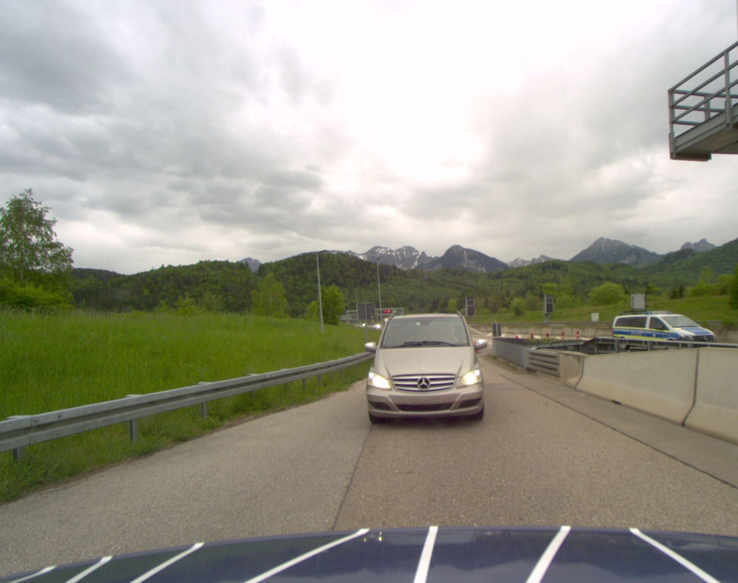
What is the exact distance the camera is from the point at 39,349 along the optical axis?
943 centimetres

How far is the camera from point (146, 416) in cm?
591

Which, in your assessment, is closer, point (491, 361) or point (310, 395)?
point (310, 395)

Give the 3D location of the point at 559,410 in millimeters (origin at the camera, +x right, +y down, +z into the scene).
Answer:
(3668, 2264, 6777)

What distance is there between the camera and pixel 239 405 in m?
8.12

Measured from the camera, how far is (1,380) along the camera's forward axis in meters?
7.65

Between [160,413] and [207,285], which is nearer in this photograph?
[160,413]

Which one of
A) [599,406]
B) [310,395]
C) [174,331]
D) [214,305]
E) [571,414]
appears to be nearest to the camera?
[571,414]

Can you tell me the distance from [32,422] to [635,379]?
966 centimetres

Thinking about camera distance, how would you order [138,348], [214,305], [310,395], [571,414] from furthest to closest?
[214,305] → [138,348] → [310,395] → [571,414]

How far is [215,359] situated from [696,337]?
735 inches

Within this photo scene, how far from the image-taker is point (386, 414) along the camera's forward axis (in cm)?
564

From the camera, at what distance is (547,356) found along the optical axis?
1051 centimetres

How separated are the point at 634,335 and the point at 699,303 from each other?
45.2m

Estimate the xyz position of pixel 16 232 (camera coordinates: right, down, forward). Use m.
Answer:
(-25.94, -4.15, 35.40)

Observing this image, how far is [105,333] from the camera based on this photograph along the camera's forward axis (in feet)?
41.5

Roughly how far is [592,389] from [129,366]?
34.6 feet

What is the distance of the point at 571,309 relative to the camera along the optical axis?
7324cm

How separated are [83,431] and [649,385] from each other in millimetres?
8066

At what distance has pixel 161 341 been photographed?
531 inches

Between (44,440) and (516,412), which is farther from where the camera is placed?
(516,412)

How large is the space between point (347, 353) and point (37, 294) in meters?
14.5

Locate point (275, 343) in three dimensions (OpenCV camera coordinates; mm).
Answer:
(-3706, 2223, 17196)
